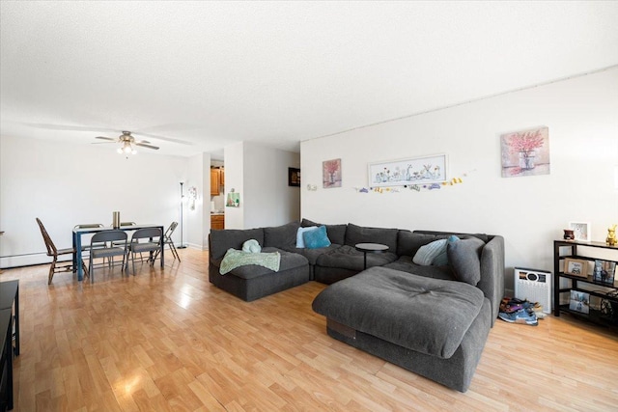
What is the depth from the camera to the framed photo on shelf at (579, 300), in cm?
246.9
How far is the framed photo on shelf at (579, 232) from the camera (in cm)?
252.7
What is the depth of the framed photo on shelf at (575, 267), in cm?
250.8
